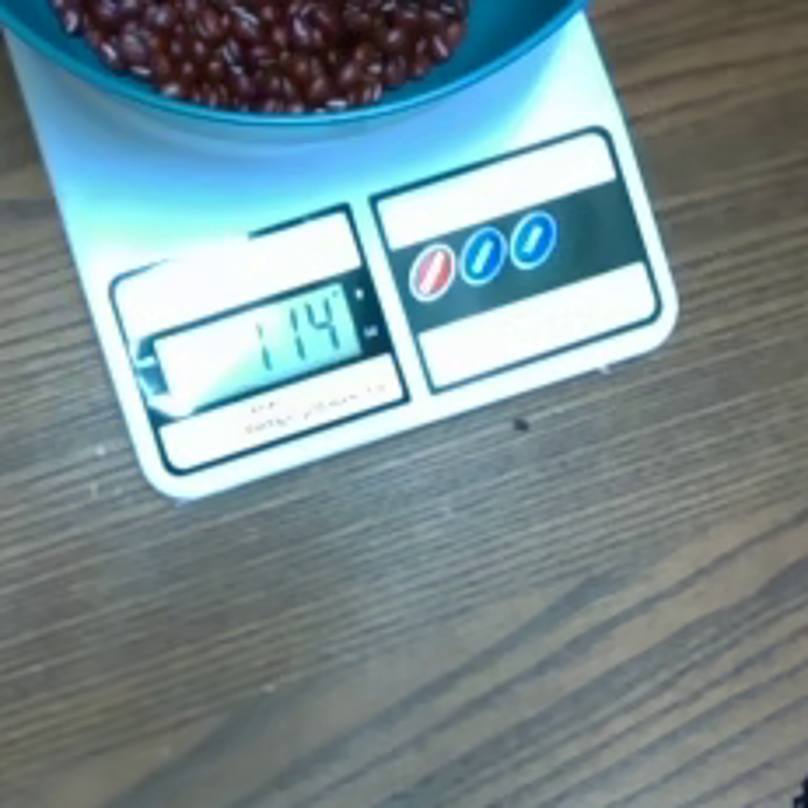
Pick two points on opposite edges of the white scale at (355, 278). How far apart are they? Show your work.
True size ≈ 15.2 cm
Opposite edges: (82, 276), (621, 111)
Size in the image = √((621 − 82)² + (276 − 111)²) = 564 px
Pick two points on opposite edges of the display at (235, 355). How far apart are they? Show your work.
True size ≈ 5.2 cm
Opposite edges: (166, 378), (353, 318)
Size in the image = √((353 − 166)² + (378 − 318)²) = 196 px
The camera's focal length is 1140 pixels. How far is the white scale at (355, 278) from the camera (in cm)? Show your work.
Distance = focal length × true size / size in the image = 1140 × 15.2 / 564 = 30.7 cm
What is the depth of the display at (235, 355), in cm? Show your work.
Distance = focal length × true size / size in the image = 1140 × 5.2 / 196 = 30.2 cm
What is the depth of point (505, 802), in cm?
31.0
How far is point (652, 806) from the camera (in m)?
0.310
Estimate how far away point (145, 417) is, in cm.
30.2
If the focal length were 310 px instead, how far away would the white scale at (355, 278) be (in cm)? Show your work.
Distance = focal length × true size / size in the image = 310 × 15.2 / 564 = 8.4 cm
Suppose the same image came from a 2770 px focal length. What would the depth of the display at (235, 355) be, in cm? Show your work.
Distance = focal length × true size / size in the image = 2770 × 5.2 / 196 = 73.5 cm
